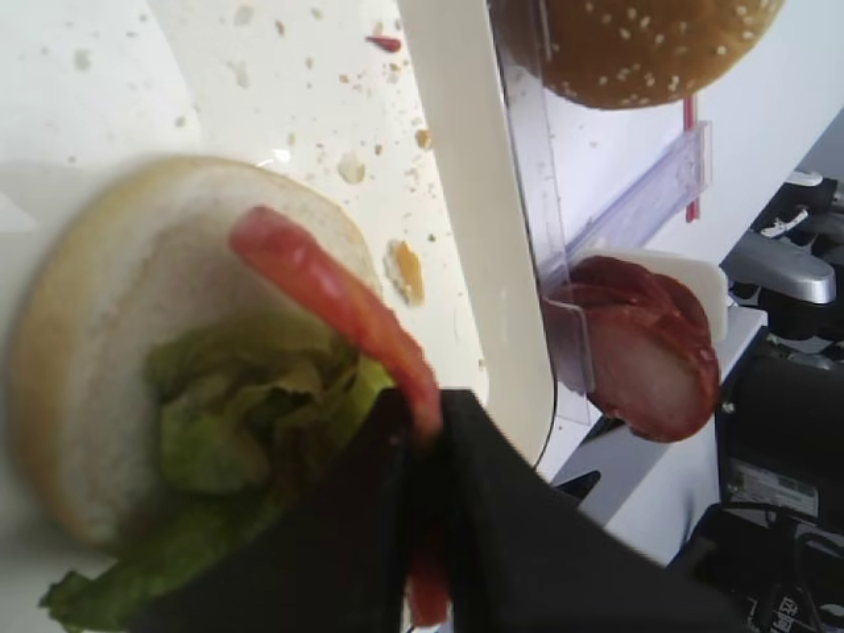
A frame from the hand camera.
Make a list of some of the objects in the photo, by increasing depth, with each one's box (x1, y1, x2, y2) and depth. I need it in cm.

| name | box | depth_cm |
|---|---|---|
| white bread bun half | [9, 158, 380, 549] | 12.6 |
| green lettuce leaf | [41, 315, 392, 633] | 13.8 |
| sesame burger bun | [502, 0, 785, 109] | 17.3 |
| clear plastic holder | [489, 0, 593, 425] | 18.4 |
| white tray | [0, 0, 554, 633] | 18.7 |
| clear plastic holder | [568, 121, 712, 257] | 33.1 |
| silver metal device | [721, 232, 836, 305] | 91.3 |

